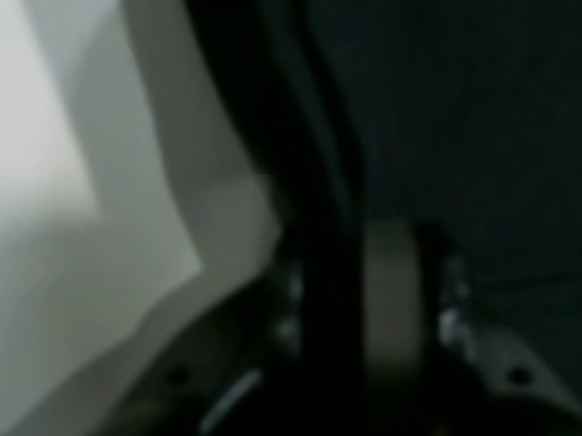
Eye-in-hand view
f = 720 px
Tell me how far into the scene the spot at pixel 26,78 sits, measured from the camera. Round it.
11 cm
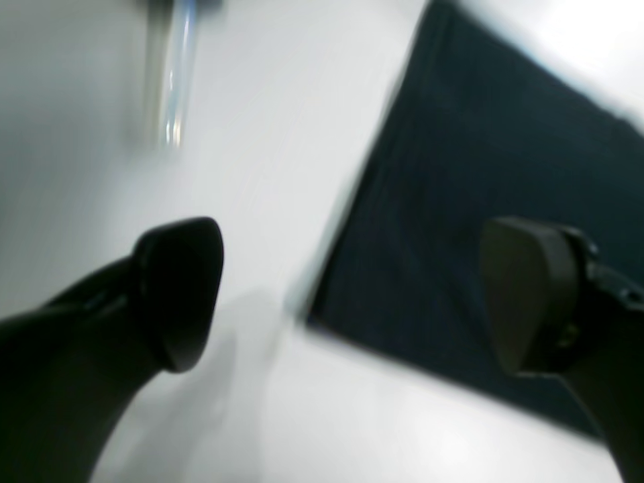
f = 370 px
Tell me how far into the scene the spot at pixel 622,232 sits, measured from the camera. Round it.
25 cm
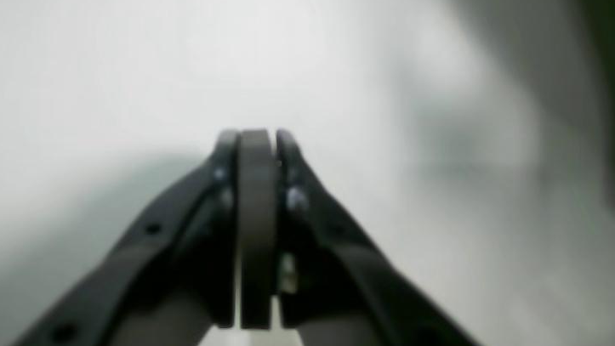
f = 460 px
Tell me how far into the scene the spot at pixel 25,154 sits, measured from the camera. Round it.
12 cm
